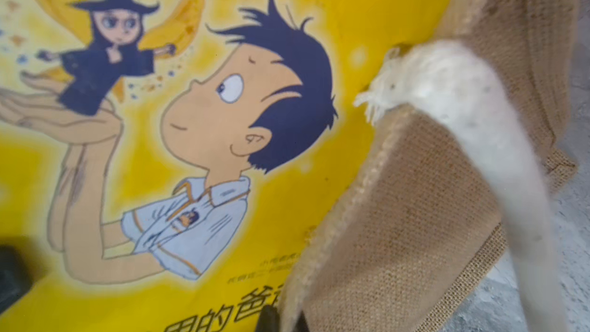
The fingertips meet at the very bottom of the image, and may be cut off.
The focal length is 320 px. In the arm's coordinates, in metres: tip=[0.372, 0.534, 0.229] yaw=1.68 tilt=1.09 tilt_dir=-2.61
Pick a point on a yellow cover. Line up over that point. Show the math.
Yellow cover: pixel (145, 142)
Going straight down, the gripper lands at: (452, 321)
Gap right in the image: about 0.003 m
Gap up in the image: about 0.033 m
Image right, in the arm's axes = (cos(yaw), sin(yaw)) = (cos(1.68), sin(1.68)) = (-0.109, 0.994)
Image up, in the arm's axes = (-sin(yaw), cos(yaw)) = (-0.994, -0.109)
Move = gap right * image right + gap up * image up = 0.003 * (-0.109, 0.994) + 0.033 * (-0.994, -0.109) = (-0.033, -0.001) m
New position = tip + move = (0.372, 0.534) + (-0.033, -0.001) = (0.339, 0.533) m
Distance to move = sqrt((-0.033)^2 + (-0.001)^2) = 0.033 m
Lined up to begin with (within 0.02 m)? 0.033 >= 0.02, so no
